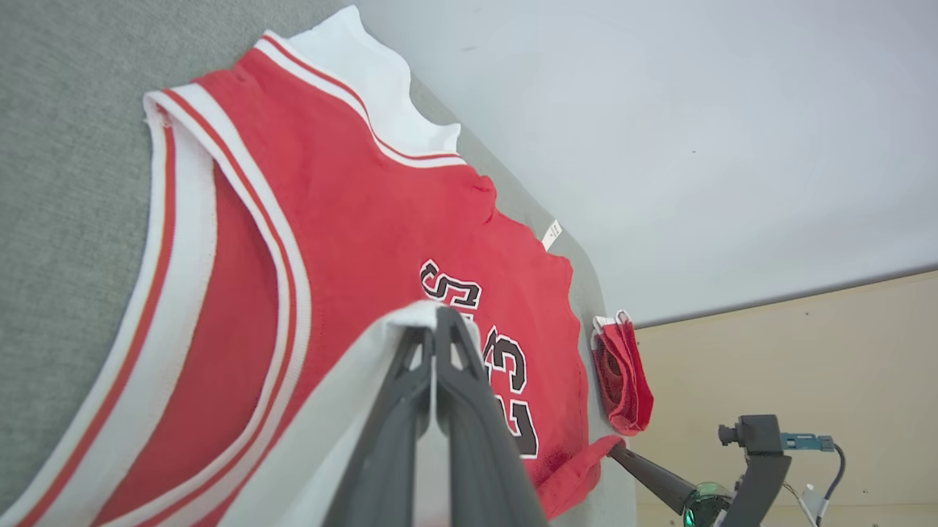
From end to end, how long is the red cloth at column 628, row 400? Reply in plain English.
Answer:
Somewhere around 136 millimetres.
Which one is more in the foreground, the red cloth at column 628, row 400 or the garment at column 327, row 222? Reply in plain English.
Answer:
The garment is closest.
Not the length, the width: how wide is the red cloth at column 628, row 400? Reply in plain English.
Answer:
That'd be about 55 millimetres.
